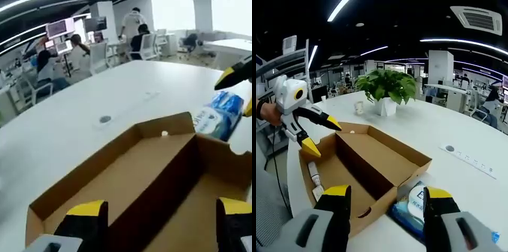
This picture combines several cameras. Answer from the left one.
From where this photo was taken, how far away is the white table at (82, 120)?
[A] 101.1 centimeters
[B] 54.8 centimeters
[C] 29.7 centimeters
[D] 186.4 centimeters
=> B
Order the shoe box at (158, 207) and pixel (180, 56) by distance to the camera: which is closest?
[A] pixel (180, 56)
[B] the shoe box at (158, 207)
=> B
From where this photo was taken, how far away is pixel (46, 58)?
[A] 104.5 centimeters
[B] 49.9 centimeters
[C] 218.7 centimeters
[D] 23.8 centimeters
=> C
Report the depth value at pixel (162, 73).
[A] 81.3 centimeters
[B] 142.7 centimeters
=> A
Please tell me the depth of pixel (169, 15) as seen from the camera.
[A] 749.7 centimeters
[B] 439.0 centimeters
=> B
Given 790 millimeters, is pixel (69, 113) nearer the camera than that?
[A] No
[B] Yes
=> B
